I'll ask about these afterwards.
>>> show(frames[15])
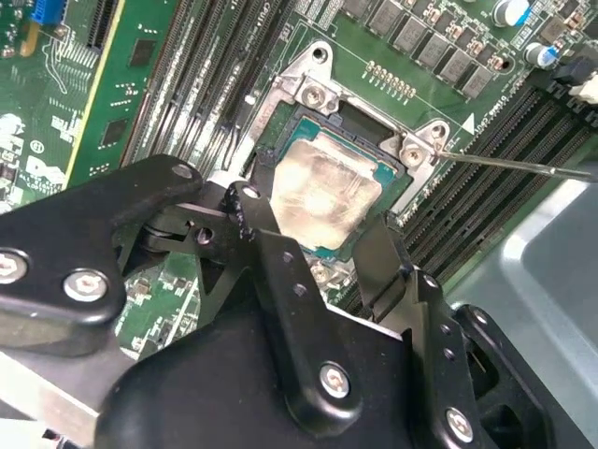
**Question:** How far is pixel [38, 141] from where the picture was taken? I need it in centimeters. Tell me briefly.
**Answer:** 15.0 centimeters, roughly.

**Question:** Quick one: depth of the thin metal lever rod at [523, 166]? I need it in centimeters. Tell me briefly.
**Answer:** Approximately 10.9 centimeters.

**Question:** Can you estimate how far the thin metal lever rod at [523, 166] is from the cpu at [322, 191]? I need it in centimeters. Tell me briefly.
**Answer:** roughly 7.2 centimeters

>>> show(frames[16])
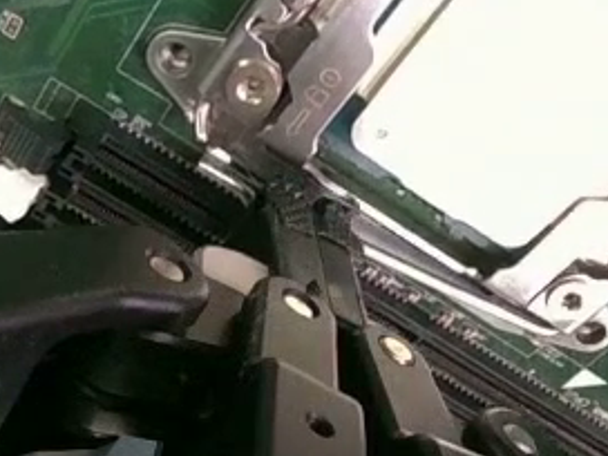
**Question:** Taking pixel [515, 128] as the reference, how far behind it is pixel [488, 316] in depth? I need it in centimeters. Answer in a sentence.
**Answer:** I'd say 2.7 centimeters.

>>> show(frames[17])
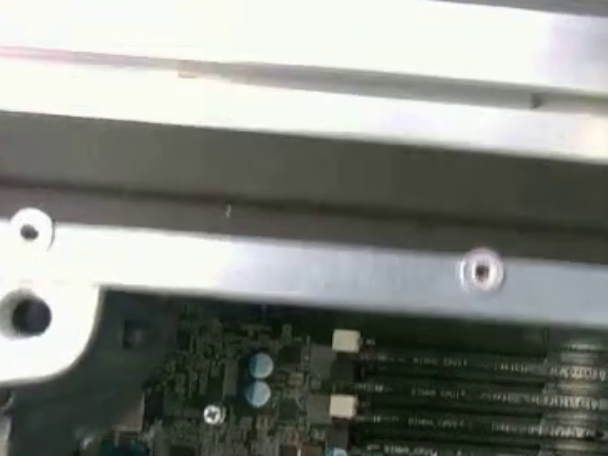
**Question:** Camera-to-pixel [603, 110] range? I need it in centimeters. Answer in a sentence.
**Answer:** It's 25.9 centimeters away.

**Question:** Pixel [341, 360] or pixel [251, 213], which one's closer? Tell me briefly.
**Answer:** Should be pixel [251, 213].

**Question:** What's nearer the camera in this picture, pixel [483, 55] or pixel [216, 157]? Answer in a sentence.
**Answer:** Pixel [216, 157] is the nearer one.

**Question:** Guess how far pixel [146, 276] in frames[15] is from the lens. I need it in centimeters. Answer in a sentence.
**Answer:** It's 18.6 centimeters away.

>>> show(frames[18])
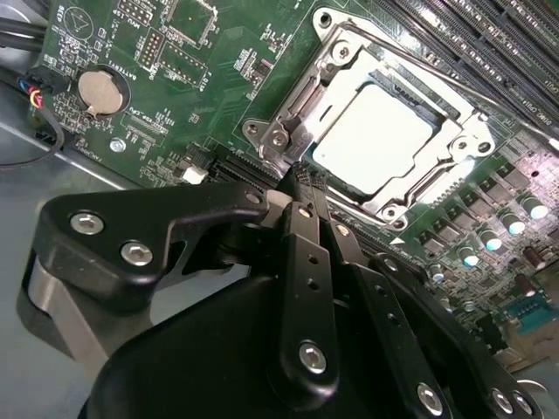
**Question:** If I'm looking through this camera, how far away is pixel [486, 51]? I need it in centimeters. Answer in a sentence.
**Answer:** The depth is 13.7 centimeters.

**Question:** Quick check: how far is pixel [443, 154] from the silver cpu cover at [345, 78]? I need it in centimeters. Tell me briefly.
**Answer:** Best guess: 6.1 centimeters.

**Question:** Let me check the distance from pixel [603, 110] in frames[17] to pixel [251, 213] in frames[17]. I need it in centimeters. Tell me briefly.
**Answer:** Looks like 22.7 centimeters.

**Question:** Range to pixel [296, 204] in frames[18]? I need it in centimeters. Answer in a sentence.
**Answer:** I'd estimate 12.4 centimeters.

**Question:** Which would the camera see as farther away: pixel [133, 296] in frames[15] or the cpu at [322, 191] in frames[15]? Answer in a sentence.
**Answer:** Pixel [133, 296] in frames[15] lies farther out.

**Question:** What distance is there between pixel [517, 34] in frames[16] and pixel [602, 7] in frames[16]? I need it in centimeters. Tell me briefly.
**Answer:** Best guess: 1.2 centimeters.

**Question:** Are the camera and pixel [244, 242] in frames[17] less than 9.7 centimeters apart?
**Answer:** yes

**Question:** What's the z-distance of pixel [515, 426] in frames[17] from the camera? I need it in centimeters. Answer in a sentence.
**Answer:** That's 21.2 centimeters.

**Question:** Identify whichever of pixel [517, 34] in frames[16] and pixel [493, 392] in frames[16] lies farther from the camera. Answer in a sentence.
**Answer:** It would be pixel [493, 392] in frames[16].

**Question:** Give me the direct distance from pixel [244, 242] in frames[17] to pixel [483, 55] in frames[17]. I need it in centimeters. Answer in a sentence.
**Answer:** The distance is about 21.2 centimeters.

